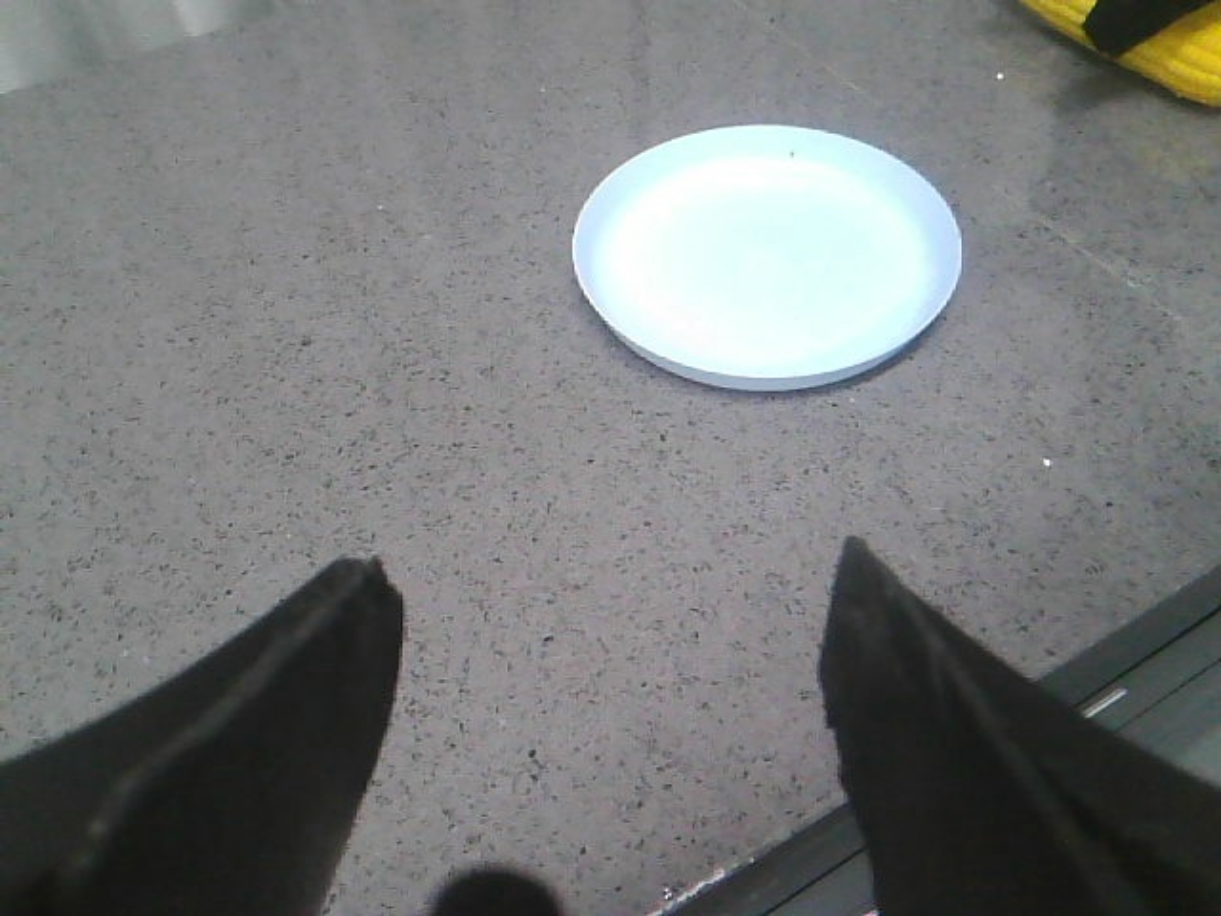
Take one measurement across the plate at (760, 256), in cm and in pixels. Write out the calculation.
True span ≈ 18.1 cm
Edges: (573, 258), (960, 258)
Span in the image = 960 - 573 = 387 px
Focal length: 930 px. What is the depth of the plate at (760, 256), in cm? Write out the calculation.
Depth = focal length × true span / span in the image = 930 × 18.1 / 387 = 43.5 cm
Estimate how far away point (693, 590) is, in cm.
35.2
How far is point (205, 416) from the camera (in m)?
0.425
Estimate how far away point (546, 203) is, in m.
0.508
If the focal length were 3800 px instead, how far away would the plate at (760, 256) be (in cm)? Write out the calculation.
Depth = focal length × true span / span in the image = 3800 × 18.1 / 387 = 177.7 cm
